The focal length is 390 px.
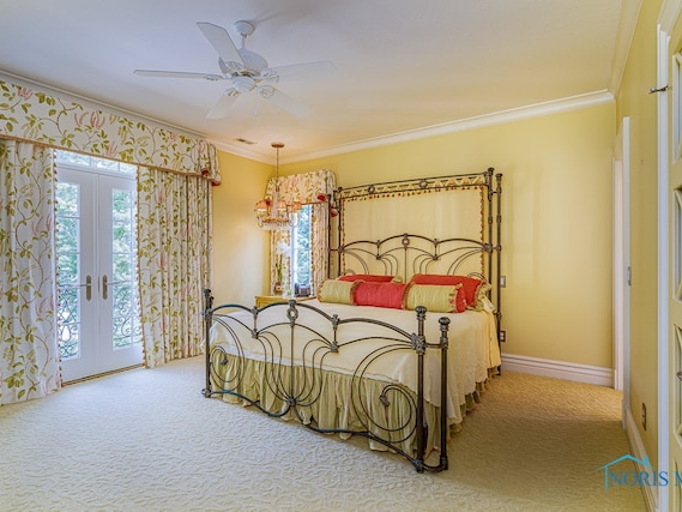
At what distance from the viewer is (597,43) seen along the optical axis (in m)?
2.76

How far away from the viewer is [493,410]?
309cm

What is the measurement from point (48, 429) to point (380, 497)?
246cm

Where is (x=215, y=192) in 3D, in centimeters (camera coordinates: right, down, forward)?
(-167, -85, 520)

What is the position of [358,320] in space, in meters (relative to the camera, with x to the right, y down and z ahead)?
(0.12, 0.42, 2.54)

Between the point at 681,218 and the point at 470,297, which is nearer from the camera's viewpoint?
the point at 681,218

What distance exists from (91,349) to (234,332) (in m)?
1.88

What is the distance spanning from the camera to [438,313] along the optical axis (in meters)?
3.46

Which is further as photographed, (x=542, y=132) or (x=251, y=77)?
(x=542, y=132)

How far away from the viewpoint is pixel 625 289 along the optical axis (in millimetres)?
2593

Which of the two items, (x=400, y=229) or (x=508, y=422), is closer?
(x=508, y=422)

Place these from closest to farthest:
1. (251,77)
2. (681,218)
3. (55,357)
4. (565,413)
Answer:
(681,218) → (251,77) → (565,413) → (55,357)

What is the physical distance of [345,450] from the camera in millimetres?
2512

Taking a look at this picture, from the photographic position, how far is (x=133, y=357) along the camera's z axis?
174 inches

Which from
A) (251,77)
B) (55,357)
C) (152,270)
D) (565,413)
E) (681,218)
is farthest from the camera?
(152,270)

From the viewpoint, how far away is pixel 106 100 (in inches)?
151

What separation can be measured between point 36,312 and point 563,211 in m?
5.03

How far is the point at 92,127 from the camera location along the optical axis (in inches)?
151

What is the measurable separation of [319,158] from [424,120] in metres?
1.78

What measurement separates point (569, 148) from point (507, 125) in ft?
2.19

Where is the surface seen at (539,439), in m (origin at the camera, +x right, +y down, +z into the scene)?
(1.35, 1.24, 2.60)

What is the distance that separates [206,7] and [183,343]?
366cm

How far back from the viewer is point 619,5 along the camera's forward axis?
234 centimetres
